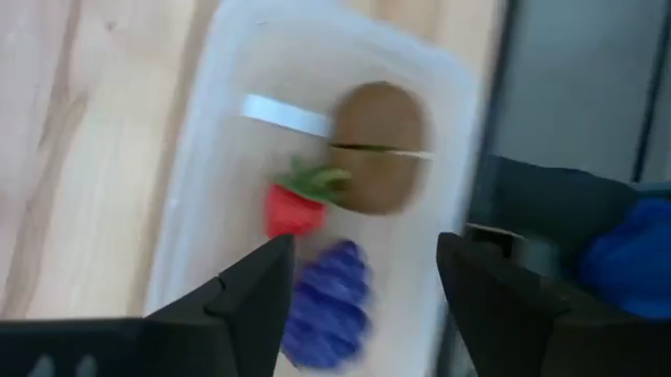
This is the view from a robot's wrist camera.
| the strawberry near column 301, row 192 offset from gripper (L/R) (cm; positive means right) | -3 |
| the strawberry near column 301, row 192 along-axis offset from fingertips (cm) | 5 |
